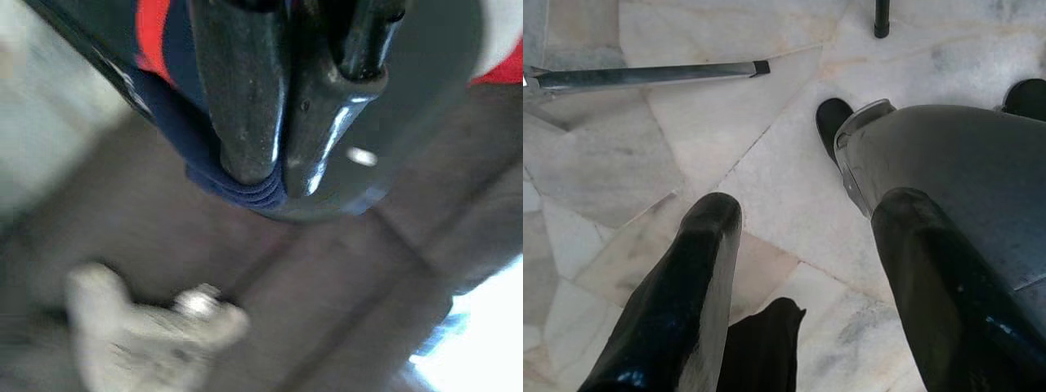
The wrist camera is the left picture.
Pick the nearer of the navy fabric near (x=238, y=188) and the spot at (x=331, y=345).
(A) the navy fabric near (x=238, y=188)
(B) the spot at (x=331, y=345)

A

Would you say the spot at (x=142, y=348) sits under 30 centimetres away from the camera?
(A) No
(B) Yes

A

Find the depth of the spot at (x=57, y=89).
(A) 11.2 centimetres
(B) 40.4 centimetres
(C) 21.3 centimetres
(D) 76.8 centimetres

D

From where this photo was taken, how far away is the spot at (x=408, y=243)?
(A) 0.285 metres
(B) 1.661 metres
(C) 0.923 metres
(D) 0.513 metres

C

